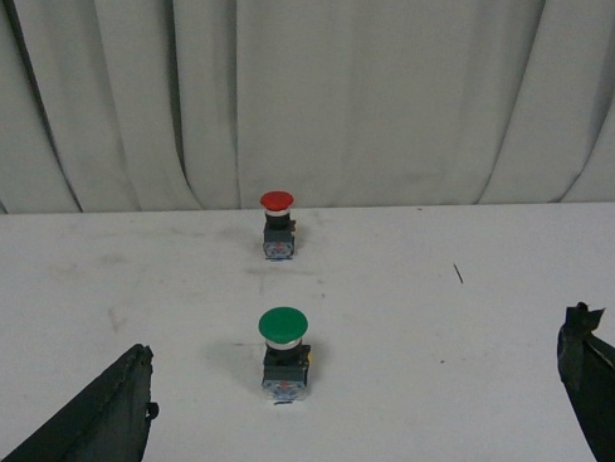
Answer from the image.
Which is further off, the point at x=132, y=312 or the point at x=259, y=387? That's the point at x=132, y=312.
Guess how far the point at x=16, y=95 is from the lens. 58.3 centimeters from the camera.
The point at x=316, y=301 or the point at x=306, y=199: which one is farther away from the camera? The point at x=306, y=199 is further.
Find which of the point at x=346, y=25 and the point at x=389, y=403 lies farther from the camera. The point at x=346, y=25 is the more distant one.
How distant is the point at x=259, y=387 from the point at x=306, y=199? Close to 32.1 centimeters.
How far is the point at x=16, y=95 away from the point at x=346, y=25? It comes to 39.4 centimeters.
